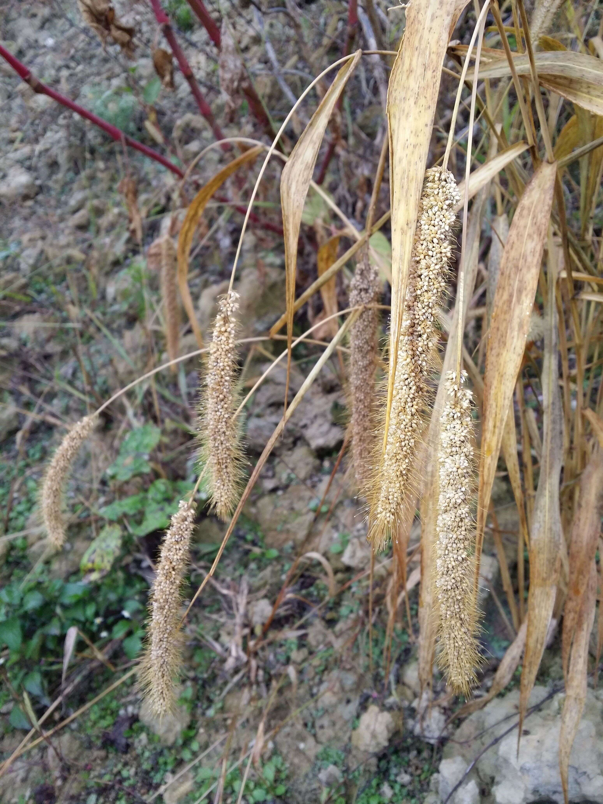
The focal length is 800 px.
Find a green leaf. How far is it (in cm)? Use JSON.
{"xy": [102, 551], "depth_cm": 52.5}
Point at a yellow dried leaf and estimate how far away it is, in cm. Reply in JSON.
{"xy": [545, 506], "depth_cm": 35.7}
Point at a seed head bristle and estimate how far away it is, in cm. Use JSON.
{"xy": [414, 350], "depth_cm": 26.7}
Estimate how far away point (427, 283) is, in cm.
26.6
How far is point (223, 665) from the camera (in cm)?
51.2
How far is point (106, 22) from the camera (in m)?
0.537
